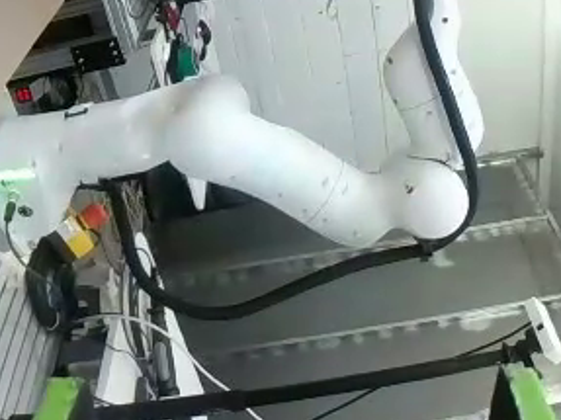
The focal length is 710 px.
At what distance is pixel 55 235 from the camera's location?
1139 mm

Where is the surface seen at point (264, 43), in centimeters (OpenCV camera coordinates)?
(-8.4, -88.8, 372.7)

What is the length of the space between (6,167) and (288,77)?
9.844 ft

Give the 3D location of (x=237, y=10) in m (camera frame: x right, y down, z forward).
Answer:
(-0.225, -1.039, 3.602)

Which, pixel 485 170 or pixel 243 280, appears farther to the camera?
pixel 485 170

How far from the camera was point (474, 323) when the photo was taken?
11.147ft

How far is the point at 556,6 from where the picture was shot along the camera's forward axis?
3.567m

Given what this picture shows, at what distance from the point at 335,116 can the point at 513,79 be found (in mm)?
1065

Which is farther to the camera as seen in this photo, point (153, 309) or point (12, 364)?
point (153, 309)

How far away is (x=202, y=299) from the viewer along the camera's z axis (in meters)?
3.846

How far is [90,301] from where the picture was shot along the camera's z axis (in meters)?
1.220

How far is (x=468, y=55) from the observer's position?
12.585 feet

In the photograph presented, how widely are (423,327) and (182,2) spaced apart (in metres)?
1.956

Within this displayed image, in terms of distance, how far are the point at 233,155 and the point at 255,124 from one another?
0.060 meters

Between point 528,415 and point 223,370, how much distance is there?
342.4cm

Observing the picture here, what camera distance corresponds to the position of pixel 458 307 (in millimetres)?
3496

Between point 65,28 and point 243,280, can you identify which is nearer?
point 65,28

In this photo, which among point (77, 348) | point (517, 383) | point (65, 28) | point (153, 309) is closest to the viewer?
point (517, 383)

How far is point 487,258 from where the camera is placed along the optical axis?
371.8 cm

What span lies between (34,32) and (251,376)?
270.8cm

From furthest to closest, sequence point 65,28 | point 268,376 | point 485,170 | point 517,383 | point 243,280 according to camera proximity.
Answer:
point 485,170
point 243,280
point 268,376
point 65,28
point 517,383

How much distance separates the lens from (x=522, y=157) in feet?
13.977

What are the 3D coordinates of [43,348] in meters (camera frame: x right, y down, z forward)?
(-0.385, 0.226, 1.099)
